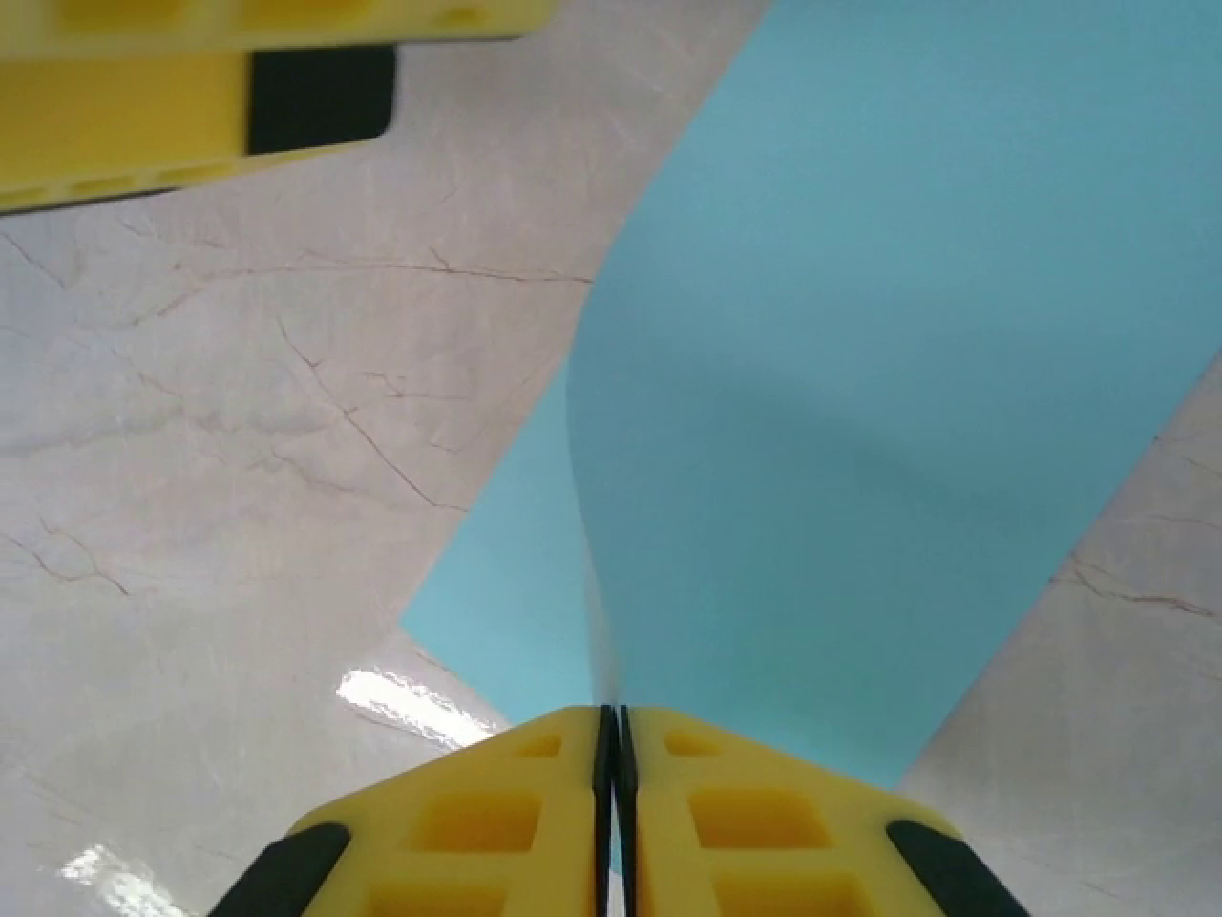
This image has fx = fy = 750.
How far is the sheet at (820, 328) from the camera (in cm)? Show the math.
Real size ≈ 10.1 cm
Edges: (638, 204), (1095, 517)
Size in the image = sqrt((1095 - 638)^2 + (517 - 204)^2) = 554 px
Distance = focal length * real size / size in the image = 750 * 10.1 / 554 = 13.7 cm
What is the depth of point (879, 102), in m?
0.139
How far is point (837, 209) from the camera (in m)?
0.141
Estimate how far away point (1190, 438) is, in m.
0.122
